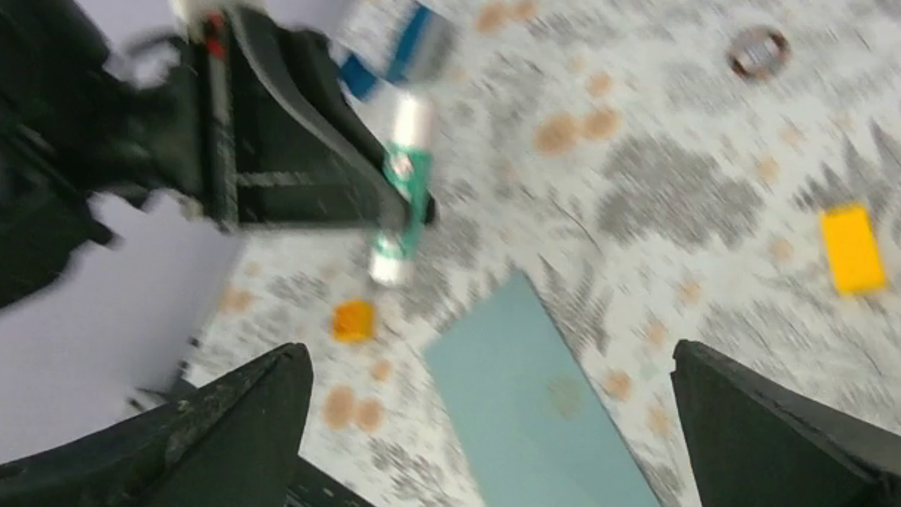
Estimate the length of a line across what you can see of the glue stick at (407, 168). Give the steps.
Real size: about 8.3 cm
Edges: (391, 285), (418, 95)
Size in pixels = sqrt((418 - 391)^2 + (285 - 95)^2) = 192 px
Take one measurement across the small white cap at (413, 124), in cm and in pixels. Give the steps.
Real size: about 2.1 cm
Edges: (411, 145), (418, 95)
Size in pixels = sqrt((418 - 411)^2 + (145 - 95)^2) = 50 px
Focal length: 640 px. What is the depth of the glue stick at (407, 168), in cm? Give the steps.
Depth = focal length * real size / size in pixels = 640 * 8.3 / 192 = 27.7 cm
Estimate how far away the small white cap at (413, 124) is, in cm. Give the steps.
Depth = focal length * real size / size in pixels = 640 * 2.1 / 50 = 26.9 cm
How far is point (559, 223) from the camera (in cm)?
50.2
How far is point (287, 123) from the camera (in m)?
0.279
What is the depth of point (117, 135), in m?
0.303
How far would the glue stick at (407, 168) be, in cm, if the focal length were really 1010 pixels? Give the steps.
Depth = focal length * real size / size in pixels = 1010 * 8.3 / 192 = 43.7 cm
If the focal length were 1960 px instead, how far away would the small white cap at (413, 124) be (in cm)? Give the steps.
Depth = focal length * real size / size in pixels = 1960 * 2.1 / 50 = 82.3 cm
